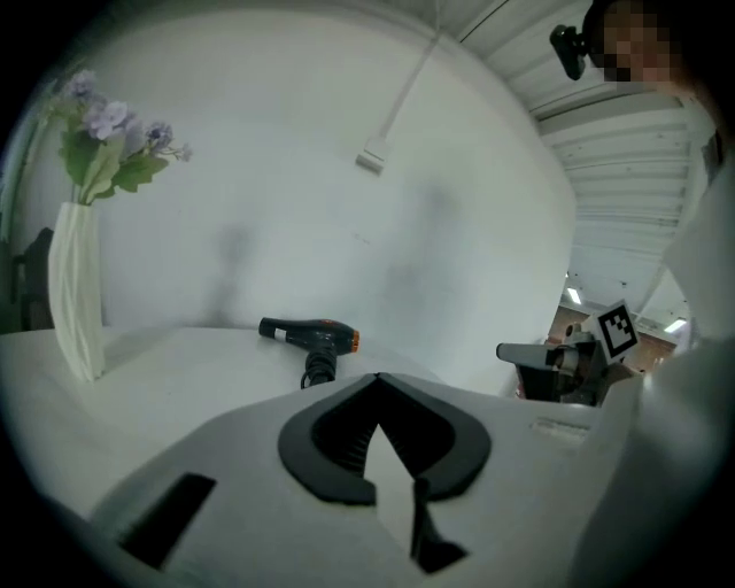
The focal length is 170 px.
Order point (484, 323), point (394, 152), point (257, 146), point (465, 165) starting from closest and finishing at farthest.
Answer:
1. point (257, 146)
2. point (394, 152)
3. point (465, 165)
4. point (484, 323)

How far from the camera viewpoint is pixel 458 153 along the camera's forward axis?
1.807ft

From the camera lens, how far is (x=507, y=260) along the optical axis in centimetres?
75.2

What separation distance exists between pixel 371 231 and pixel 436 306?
0.391 m

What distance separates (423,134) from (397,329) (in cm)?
74.7

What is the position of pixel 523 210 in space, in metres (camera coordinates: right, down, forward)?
(0.863, -0.463, 0.729)

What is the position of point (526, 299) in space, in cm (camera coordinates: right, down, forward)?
(101.5, 4.0, 89.4)

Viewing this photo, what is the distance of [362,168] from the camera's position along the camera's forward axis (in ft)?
1.567

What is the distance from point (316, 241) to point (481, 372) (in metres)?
1.145

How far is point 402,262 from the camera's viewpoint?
23.13 inches

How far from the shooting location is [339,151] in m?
0.444

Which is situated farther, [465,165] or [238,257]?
[465,165]

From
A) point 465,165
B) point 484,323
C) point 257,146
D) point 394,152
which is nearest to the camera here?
point 257,146

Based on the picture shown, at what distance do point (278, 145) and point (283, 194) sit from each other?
164 millimetres

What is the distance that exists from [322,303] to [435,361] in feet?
1.906

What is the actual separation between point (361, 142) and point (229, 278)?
59.2 cm

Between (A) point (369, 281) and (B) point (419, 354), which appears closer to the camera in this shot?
(A) point (369, 281)

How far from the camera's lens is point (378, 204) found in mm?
520

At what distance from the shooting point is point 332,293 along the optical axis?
0.543 meters

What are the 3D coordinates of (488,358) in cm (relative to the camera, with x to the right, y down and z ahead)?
(72.3, 40.1, 89.4)

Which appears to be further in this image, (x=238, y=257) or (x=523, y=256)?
(x=523, y=256)

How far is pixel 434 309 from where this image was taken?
675mm

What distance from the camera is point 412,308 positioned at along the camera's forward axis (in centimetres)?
64.2
